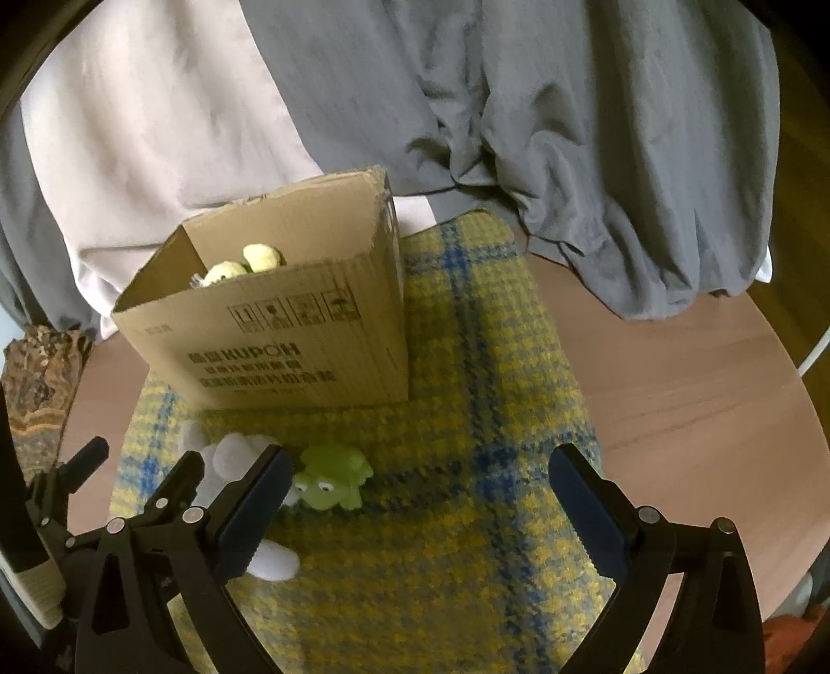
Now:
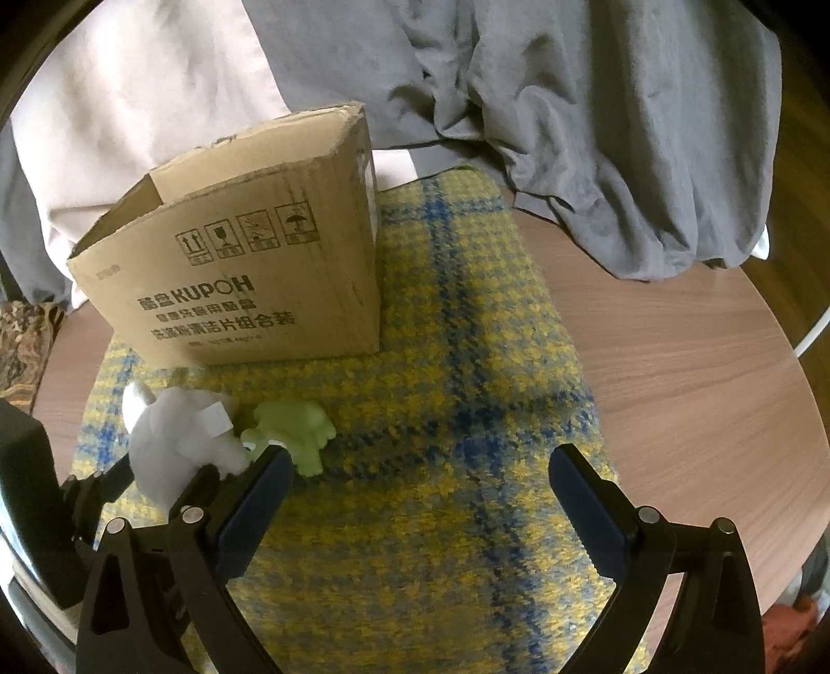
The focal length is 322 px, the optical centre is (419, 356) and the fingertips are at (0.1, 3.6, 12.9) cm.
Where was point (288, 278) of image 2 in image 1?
[331, 346]
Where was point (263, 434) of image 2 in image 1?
[313, 477]
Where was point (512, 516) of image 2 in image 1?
[523, 541]
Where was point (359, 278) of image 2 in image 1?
[392, 344]
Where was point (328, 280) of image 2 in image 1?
[367, 349]
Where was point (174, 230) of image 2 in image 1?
[225, 303]
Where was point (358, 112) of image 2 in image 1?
[383, 184]
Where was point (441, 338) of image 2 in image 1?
[463, 387]
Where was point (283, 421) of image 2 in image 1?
[329, 464]
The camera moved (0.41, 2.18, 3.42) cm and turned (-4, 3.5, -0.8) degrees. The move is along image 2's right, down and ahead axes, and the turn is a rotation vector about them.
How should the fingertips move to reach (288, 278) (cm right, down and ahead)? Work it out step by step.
Match in image 1: (331, 346)
Lens distortion: too large to triangulate
Estimated depth ≈ 16.3 cm
Right of the camera ≈ -7.3 cm
Down from the camera ≈ -4.3 cm
From the fingertips = (right, down, depth) − fingertips = (-7.3, -4.3, 16.3) − (0.1, 3.6, 12.9) = (-7.4, -7.9, 3.4) cm
Between the fingers? no
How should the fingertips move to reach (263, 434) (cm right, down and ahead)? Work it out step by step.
Match in image 1: (313, 477)
Lens distortion: too large to triangulate
Estimated depth ≈ 16.1 cm
Right of the camera ≈ -8.8 cm
Down from the camera ≈ 4.4 cm
From the fingertips = (right, down, depth) − fingertips = (-8.8, 4.4, 16.1) − (0.1, 3.6, 12.9) = (-8.9, 0.8, 3.2) cm
Between the fingers? no
